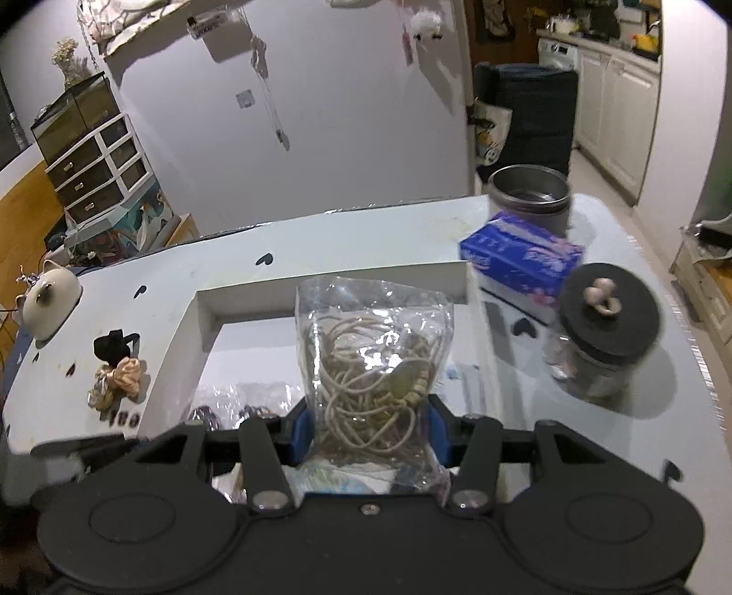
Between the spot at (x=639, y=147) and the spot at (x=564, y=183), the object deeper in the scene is the spot at (x=639, y=147).
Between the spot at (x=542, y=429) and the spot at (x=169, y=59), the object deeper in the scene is the spot at (x=169, y=59).
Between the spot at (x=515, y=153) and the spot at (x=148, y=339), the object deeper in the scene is the spot at (x=515, y=153).
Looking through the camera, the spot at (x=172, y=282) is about 0.50 meters away.
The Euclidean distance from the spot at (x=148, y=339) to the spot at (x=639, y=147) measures 2.18 meters.
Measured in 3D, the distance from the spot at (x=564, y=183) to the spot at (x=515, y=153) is 0.81 meters.
